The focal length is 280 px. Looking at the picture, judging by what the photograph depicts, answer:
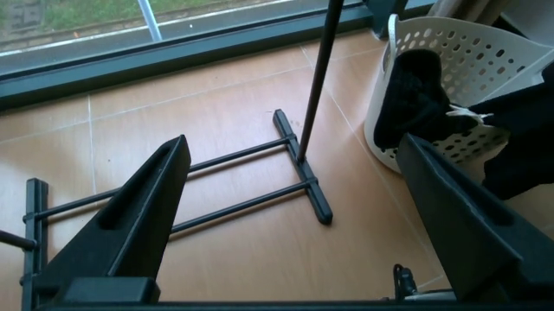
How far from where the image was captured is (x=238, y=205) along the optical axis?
709 millimetres

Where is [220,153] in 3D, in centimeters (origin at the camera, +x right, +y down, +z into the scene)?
(-15.0, -0.3, 78.3)

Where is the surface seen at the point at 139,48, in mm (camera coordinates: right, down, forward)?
(-436, -342, 911)

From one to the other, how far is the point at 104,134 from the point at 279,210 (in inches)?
21.12

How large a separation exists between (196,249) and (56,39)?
839 mm

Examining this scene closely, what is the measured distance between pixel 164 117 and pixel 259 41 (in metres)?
0.401

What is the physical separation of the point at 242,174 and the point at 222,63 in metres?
0.420

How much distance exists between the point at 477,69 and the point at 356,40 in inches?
17.29

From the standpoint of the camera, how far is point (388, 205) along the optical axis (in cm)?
75.1

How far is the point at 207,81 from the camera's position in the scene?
911 mm

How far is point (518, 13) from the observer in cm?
103.7

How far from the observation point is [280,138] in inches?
32.17

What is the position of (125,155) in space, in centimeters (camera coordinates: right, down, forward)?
(-40.7, 0.3, 76.7)

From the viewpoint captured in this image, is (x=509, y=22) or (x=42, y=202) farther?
(x=509, y=22)

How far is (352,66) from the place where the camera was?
1004 mm

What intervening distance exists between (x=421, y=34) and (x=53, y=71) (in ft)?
3.537

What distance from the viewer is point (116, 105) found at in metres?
0.847

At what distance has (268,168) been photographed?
772mm

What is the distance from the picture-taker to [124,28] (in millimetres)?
965

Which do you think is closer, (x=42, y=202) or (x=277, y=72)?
(x=42, y=202)
